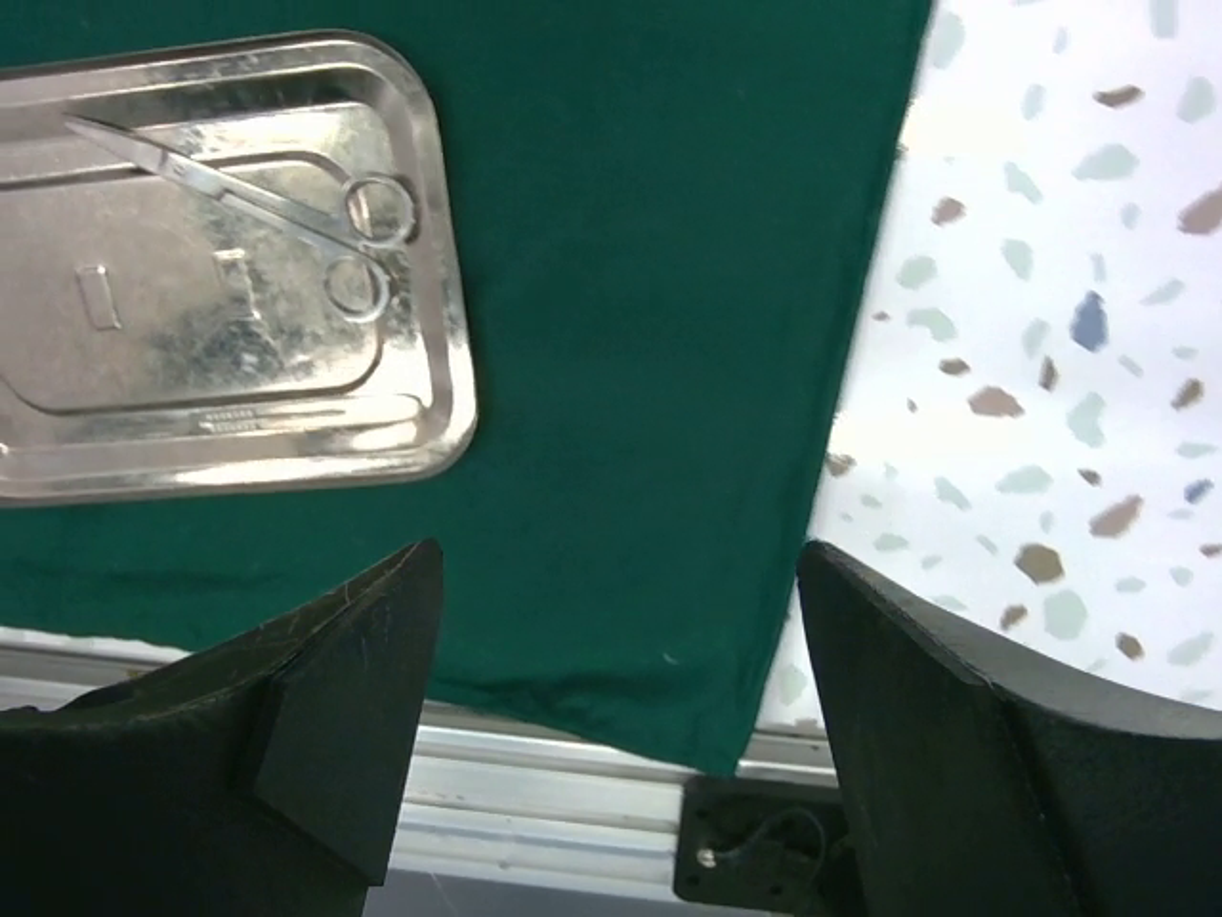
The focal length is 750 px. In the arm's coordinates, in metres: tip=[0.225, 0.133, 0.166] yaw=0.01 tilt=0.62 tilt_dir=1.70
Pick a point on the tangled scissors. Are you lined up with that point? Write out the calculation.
Tangled scissors: pixel (337, 237)
Going straight down, the gripper lands at: (657, 413)
Gap right in the picture: about -0.122 m
Gap up in the picture: about 0.068 m
Picture right, in the arm's axes = (cos(yaw), sin(yaw)) = (cos(0.01), sin(0.01)) = (1.000, 0.010)
Picture up, in the arm's axes = (-sin(yaw), cos(yaw)) = (-0.010, 1.000)
Move = gap right * picture right + gap up * picture up = -0.122 * (1.000, 0.010) + 0.068 * (-0.010, 1.000) = (-0.123, 0.067) m
Goal = tip + move = (0.225, 0.133) + (-0.123, 0.067) = (0.102, 0.200) m
Distance to move = sqrt((-0.123)^2 + 0.067^2) = 0.140 m
Lined up (within 0.02 m)? 0.140 >= 0.02, so no
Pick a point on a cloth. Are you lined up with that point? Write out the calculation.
Cloth: pixel (669, 167)
Going straight down, the gripper lands at: (657, 413)
Gap right in the picture: about 0.004 m
Gap up in the picture: about 0.092 m
Picture right, in the arm's axes = (cos(yaw), sin(yaw)) = (cos(0.01), sin(0.01)) = (1.000, 0.010)
Picture up, in the arm's axes = (-sin(yaw), cos(yaw)) = (-0.010, 1.000)
Move = gap right * picture right + gap up * picture up = 0.004 * (1.000, 0.010) + 0.092 * (-0.010, 1.000) = (0.003, 0.092) m
Goal = tip + move = (0.225, 0.133) + (0.003, 0.092) = (0.228, 0.225) m
Distance to move = sqrt(0.003^2 + 0.092^2) = 0.092 m
Lined up (within 0.02 m)? 0.092 >= 0.02, so no
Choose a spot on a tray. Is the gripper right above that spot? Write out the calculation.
Tray: pixel (180, 358)
Going straight down, the gripper lands at: (657, 413)
Gap right in the picture: about -0.195 m
Gap up in the picture: about 0.022 m
Picture right, in the arm's axes = (cos(yaw), sin(yaw)) = (cos(0.01), sin(0.01)) = (1.000, 0.010)
Picture up, in the arm's axes = (-sin(yaw), cos(yaw)) = (-0.010, 1.000)
Move = gap right * picture right + gap up * picture up = -0.195 * (1.000, 0.010) + 0.022 * (-0.010, 1.000) = (-0.195, 0.020) m
Goal = tip + move = (0.225, 0.133) + (-0.195, 0.020) = (0.030, 0.153) m
Distance to move = sqrt((-0.195)^2 + 0.020^2) = 0.196 m
Lined up (within 0.02 m)? 0.196 >= 0.02, so no
